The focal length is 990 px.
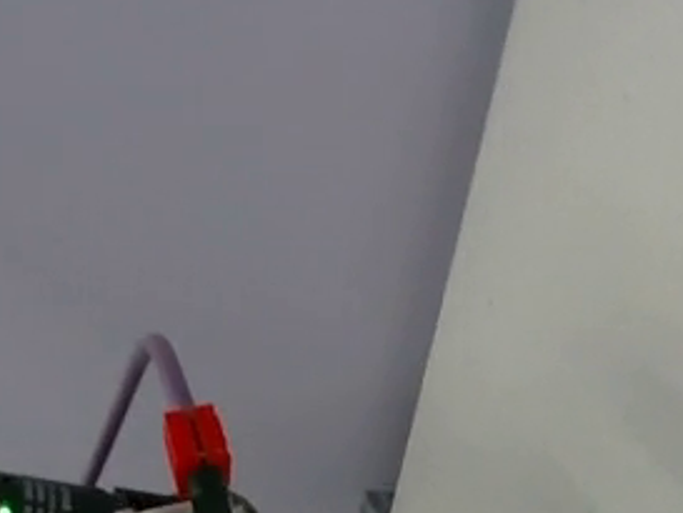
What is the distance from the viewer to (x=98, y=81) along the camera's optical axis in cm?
69.8

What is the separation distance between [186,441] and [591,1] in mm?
465

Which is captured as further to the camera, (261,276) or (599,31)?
(261,276)

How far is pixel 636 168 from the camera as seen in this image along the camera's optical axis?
54.5 centimetres

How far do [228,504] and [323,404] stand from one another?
1.906 feet

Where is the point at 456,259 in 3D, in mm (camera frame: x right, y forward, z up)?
(89, 764, -3)

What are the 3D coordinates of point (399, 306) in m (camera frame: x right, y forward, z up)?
(0.047, 0.809, -0.042)

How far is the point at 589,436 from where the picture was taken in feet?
1.798

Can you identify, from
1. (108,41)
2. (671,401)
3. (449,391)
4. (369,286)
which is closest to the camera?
(671,401)

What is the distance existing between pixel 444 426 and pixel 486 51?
28.4cm

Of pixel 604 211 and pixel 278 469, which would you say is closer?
pixel 604 211

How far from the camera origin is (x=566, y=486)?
0.564 meters

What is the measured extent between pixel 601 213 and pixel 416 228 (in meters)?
0.237

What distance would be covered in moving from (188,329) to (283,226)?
10.9 centimetres

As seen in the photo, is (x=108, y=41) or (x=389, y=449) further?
(x=389, y=449)

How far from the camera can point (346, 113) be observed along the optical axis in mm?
748

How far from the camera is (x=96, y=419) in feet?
2.540

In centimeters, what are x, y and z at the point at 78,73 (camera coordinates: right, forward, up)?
(-17.8, 69.3, 12.2)

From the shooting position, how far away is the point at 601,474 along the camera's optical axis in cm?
53.1

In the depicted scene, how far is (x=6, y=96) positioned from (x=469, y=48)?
33.2 cm

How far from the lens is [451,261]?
2.649 ft

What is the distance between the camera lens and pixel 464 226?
2.478 ft

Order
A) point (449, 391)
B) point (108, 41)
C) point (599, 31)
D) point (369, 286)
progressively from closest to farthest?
point (599, 31), point (108, 41), point (449, 391), point (369, 286)
